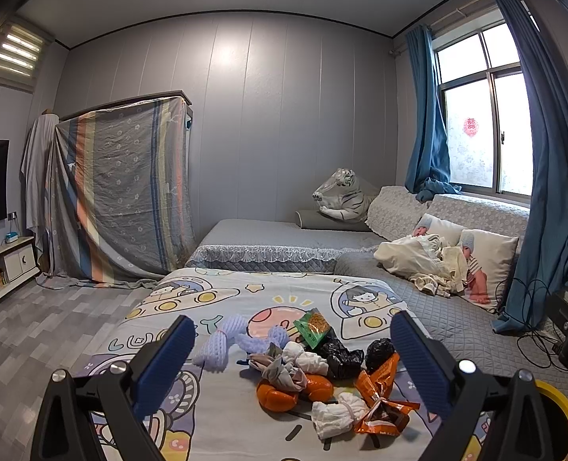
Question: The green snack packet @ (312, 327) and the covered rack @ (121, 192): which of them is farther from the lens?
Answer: I think the covered rack.

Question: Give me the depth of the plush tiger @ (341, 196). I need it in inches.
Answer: Estimated at 92.5in.

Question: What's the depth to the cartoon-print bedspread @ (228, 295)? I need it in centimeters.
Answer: It's 62.5cm away.

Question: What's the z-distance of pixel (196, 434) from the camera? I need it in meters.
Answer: I'd say 0.217m.

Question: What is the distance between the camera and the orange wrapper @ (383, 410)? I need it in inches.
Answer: Estimated at 9.3in.

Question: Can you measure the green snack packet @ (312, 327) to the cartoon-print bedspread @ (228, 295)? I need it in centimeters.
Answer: Estimated: 27.0cm.

